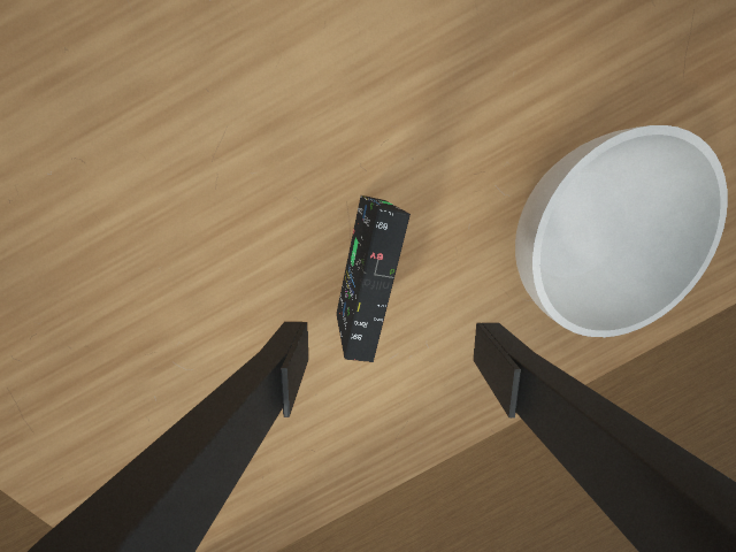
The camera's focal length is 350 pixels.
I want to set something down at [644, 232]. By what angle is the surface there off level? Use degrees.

49

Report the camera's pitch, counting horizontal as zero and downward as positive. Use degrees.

69

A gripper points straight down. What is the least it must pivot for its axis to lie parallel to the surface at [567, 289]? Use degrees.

45

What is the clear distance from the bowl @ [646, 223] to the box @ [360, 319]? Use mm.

67

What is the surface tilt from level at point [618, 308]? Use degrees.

75

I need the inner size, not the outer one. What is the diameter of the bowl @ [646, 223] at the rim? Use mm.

102

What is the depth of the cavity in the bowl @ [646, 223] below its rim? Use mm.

39

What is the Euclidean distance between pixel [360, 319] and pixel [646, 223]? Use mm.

191

